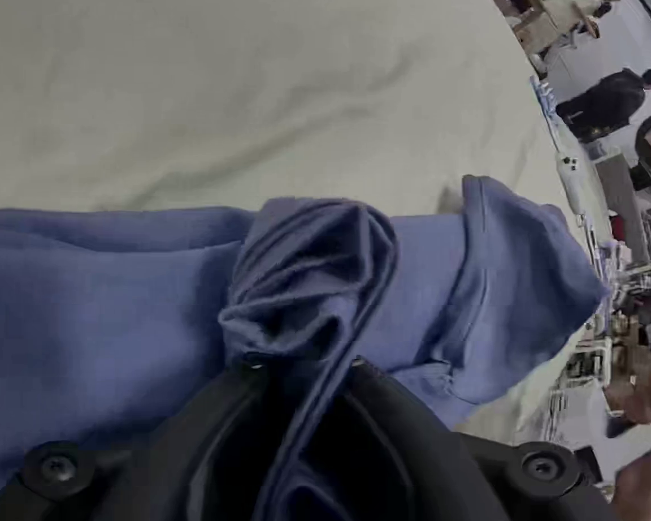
farther from camera: point (114, 181) than point (360, 159)? (yes/no)
No.
need distance point (159, 61) to point (78, 0)
(in inches)
2.1 inches.
Which is at a greater distance from the camera, point (498, 123) or point (78, 0)?
Point (498, 123).
How far does point (159, 61) lie from the point of view of this shot? (in inches)
4.0 inches.
As seen in the photo, which lies farther from the camera: point (142, 176) or point (300, 95)?
Point (300, 95).
Using depth, how far is point (114, 181) from point (300, 95)? (in inches)
3.9 inches.
